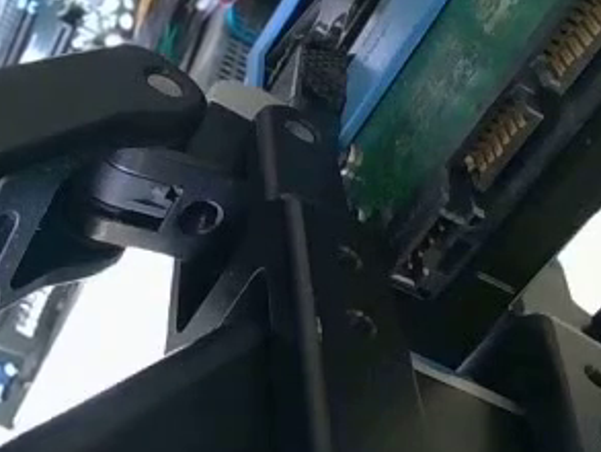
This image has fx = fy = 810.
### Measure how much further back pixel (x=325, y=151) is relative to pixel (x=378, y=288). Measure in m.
0.024 m

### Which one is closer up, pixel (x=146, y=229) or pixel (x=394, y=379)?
pixel (x=394, y=379)

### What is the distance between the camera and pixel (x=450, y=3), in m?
0.123 m

